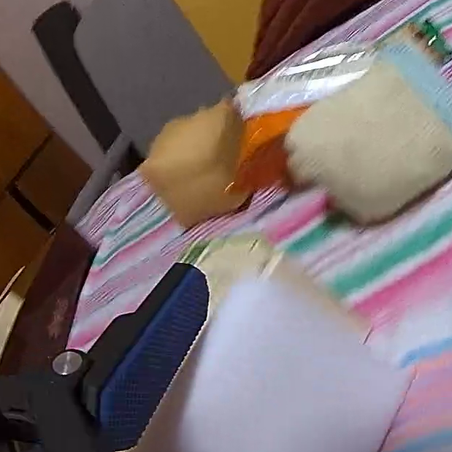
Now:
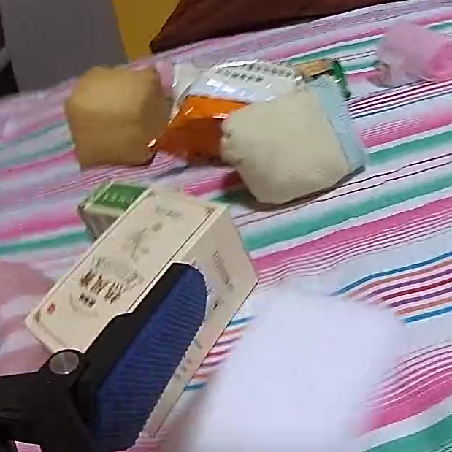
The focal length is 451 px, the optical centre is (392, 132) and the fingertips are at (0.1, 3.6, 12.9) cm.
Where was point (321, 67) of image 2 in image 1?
[410, 32]
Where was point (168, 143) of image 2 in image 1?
[249, 178]
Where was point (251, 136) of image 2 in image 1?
[319, 144]
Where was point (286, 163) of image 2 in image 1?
[374, 164]
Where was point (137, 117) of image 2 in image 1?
[215, 159]
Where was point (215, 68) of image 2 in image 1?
[277, 76]
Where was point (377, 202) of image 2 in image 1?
out of view
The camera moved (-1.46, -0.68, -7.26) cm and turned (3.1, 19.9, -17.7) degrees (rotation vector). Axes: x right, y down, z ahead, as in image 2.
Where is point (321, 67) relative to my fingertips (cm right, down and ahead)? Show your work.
Match in image 1: (410, 32)
Lens distortion: small
With the camera's turn undone = (410, 32) rotated by (-3.1, -19.9, 17.7) degrees = (280, 40)
Shift in x = 280 - 321 = -41 px
Pixels from centre = 280 - 392 = -112 px
Depth = (focal length * move right - pixels from centre * move ahead) / shift = (451 * (-1.46) - (-112) * (-7.26)) / (-41) = (-658.46 - 813.12) / (-41) = -1471.58 / (-41) = 35.9 cm
Right of the camera = (x - centre x) * depth / focal length = (321 - 392) * 35.9 / 451 = -5.7 cm
Down from the camera = (y - centre y) * depth / focal length = (67 - 132) * 35.9 / 451 = -5.2 cm
Offset = (right, down, depth) - fingertips = (-5.7, -5.2, 35.9) - (0.1, 3.6, 12.9) = (-5.8, -8.8, 23.0) cm
Between the fingers? no
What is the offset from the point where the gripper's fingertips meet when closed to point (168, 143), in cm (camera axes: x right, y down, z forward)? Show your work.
Match in image 1: (249, 178)
Lens distortion: too large to triangulate
Depth by eye ~ 27.1 cm
Right of the camera ~ -14.8 cm
Down from the camera ~ 0.7 cm
Offset = (right, down, depth) - fingertips = (-14.8, 0.7, 27.1) - (0.1, 3.6, 12.9) = (-14.9, -2.9, 14.2) cm
Between the fingers? no
